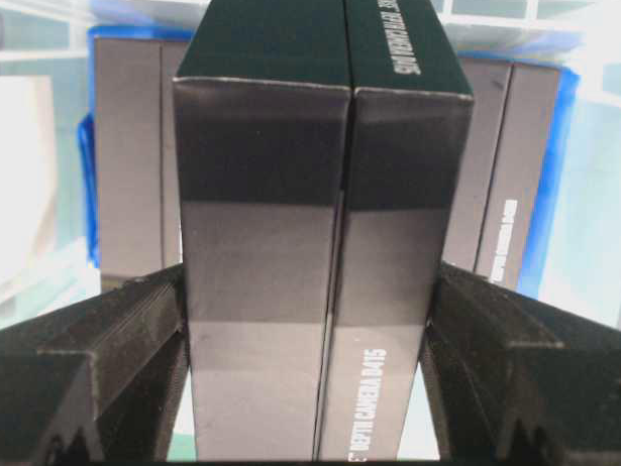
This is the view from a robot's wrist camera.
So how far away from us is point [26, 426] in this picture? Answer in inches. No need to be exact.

3

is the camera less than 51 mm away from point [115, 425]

no

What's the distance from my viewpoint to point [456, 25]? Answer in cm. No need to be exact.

26

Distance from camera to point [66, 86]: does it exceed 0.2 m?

yes

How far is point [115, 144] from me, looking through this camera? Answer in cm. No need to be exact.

30

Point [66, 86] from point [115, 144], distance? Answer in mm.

74

